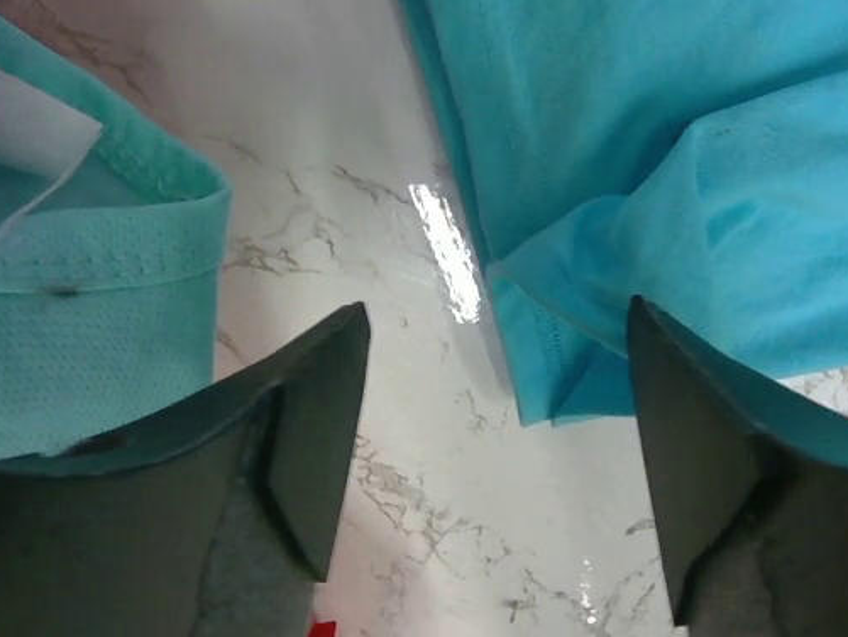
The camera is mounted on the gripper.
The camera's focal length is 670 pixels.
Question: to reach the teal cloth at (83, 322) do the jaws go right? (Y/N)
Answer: N

